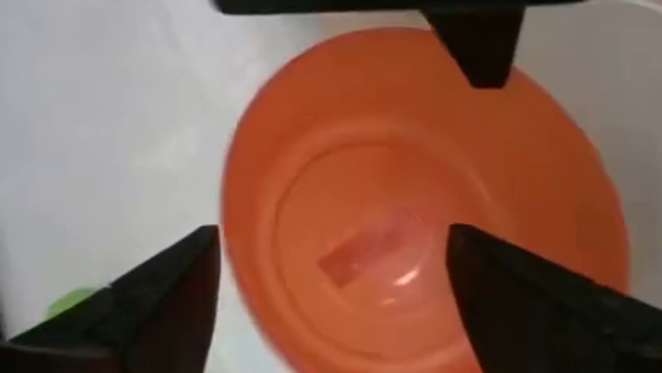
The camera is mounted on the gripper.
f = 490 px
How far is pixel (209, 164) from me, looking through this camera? Around 40.5 centimeters.
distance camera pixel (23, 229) Around 43.4 centimeters.
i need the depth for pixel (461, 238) Around 10.2 centimeters.
